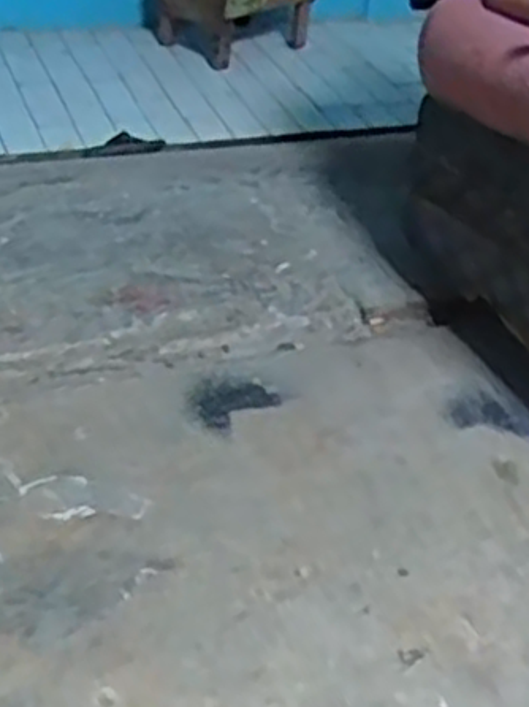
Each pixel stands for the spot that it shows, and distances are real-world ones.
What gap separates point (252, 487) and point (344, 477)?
0.164m

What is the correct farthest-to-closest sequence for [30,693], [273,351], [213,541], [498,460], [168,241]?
[168,241] → [273,351] → [498,460] → [213,541] → [30,693]

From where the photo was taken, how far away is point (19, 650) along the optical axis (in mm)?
1458

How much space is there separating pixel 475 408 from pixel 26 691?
1050 mm

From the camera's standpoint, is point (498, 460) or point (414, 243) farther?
point (414, 243)

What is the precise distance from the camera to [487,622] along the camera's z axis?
1.618 m

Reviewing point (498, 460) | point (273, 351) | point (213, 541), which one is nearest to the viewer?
point (213, 541)

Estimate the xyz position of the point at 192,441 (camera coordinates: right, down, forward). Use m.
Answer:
(-0.132, 0.160, 1.895)

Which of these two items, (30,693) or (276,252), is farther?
(276,252)

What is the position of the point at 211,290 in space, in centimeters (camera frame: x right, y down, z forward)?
(-11.9, -14.0, 231.4)

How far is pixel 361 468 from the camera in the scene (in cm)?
187.6

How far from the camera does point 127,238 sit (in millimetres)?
2393

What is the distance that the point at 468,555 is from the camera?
1.717 meters

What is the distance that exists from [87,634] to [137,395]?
591 mm

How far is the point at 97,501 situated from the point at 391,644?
1.731ft

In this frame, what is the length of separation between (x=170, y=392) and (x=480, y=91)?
0.805 metres

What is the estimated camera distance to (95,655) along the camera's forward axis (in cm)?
147.2

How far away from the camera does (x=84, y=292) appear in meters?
2.206

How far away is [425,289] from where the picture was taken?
2303mm

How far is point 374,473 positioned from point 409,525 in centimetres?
13.6

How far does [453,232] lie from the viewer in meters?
2.277

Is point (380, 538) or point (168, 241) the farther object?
point (168, 241)

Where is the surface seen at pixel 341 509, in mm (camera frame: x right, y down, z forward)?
(128, 263, 1786)
